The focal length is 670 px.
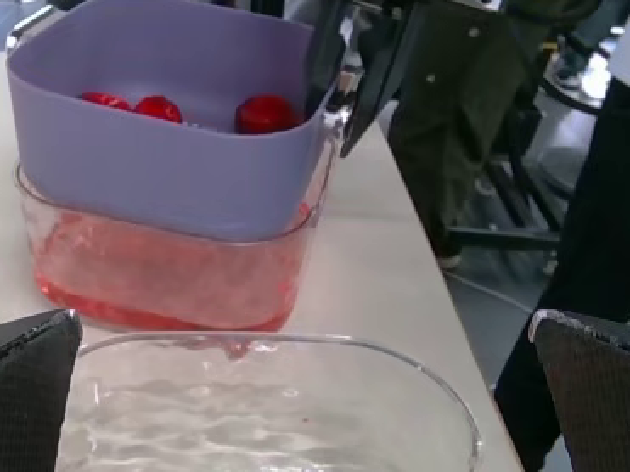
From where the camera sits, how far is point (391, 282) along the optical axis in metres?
0.403

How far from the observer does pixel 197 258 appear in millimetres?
307

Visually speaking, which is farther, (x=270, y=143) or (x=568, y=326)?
(x=270, y=143)

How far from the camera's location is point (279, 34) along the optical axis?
383 millimetres

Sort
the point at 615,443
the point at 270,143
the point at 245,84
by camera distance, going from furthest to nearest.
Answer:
the point at 245,84
the point at 270,143
the point at 615,443

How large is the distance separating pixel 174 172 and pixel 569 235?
0.590 m

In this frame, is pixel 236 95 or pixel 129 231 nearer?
pixel 129 231

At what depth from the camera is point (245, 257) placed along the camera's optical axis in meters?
0.306

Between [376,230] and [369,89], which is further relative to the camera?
[376,230]

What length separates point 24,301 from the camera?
1.105 ft

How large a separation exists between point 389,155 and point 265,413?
0.297 metres

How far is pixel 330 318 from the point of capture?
364 mm

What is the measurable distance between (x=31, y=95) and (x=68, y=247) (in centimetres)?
7.6

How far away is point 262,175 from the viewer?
0.283 meters

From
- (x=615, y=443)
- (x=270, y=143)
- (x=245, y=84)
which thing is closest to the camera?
(x=615, y=443)

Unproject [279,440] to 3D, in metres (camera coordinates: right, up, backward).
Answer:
(-0.016, -0.089, -0.287)

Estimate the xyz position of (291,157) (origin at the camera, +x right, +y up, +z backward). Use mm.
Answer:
(-11, 33, -284)

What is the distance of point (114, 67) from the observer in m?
0.394

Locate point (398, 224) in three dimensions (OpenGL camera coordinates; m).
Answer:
(0.055, 0.007, -0.460)

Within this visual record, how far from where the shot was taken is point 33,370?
0.254ft

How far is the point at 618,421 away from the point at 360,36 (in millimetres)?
265

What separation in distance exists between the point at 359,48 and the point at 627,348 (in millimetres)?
265

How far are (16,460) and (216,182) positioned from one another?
0.219 m
